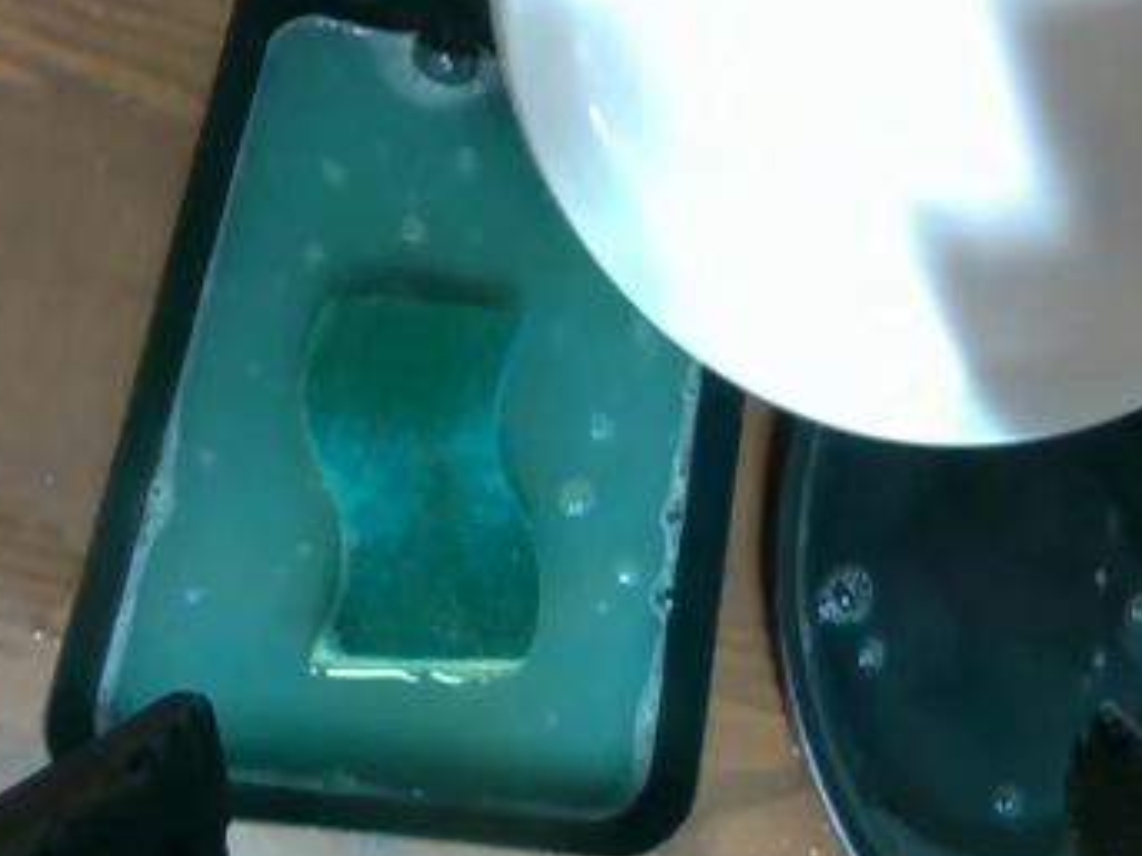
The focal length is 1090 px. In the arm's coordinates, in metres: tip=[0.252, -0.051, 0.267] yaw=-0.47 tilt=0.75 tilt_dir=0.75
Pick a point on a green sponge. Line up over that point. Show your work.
Green sponge: pixel (417, 481)
Spot straight below the gripper: (392, 668)
Error right in the picture ≈ 0.004 m
Error up in the picture ≈ 0.058 m
Picture right, in the arm's axes = (cos(yaw), sin(yaw)) = (cos(-0.47), sin(-0.47)) = (0.892, -0.453)
Picture up, in the arm's axes = (-sin(yaw), cos(yaw)) = (0.453, 0.892)
Move = error right × picture right + error up × picture up = 0.004 × (0.892, -0.453) + 0.058 × (0.453, 0.892) = (0.030, 0.050) m
Goal = tip + move = (0.252, -0.051) + (0.030, 0.050) = (0.282, -0.001) m
Distance to move = √(0.030² + 0.050²) = 0.058 m
Already lined up (within 0.02 m)? 0.058 ≥ 0.02, so no
